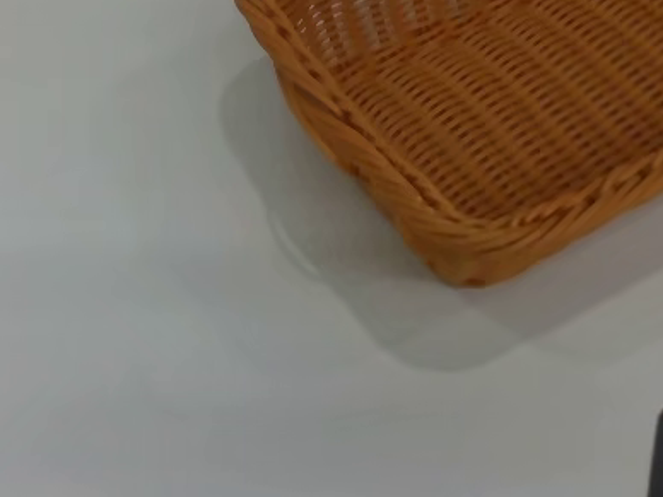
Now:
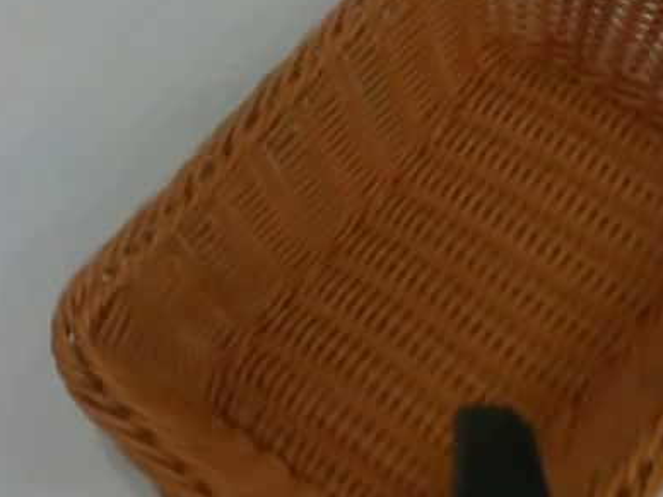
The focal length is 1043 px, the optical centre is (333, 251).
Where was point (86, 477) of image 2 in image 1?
[200, 139]
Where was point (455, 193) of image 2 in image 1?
[570, 22]
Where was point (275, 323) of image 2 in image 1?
[391, 68]
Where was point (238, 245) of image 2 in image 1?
out of view
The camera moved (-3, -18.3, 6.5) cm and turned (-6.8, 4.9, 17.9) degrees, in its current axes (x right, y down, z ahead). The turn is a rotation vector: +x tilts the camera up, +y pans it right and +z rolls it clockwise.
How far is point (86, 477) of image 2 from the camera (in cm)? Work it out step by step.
Match in image 1: (200, 139)
Lens distortion: small
Corrected for the turn = (200, 139) rotated by (6.8, -4.9, -17.9) degrees = (58, 73)
Parallax in y = 73 - 477 = -404 px
Pixels from centre = 73 - 251 = -178 px
Depth = (focal length × move down - pixels from centre × move ahead) / parallax = (1043 × (-18.3) - (-178) × 6.5) / (-404) = (-19086.9 - (-1157)) / (-404) = -17929.9 / (-404) = 44.4 cm
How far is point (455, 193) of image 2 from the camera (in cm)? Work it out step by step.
Match in image 1: (570, 22)
Lens distortion: small
Corrected for the turn = (570, 22) rotated by (6.8, -4.9, -17.9) degrees = (383, -157)
Parallax in y = -157 - 193 = -350 px
Pixels from centre = -157 - 251 = -408 px
Depth = (focal length × move down - pixels from centre × move ahead) / parallax = (1043 × (-18.3) - (-408) × 6.5) / (-350) = (-19086.9 - (-2652)) / (-350) = -16434.9 / (-350) = 47.0 cm
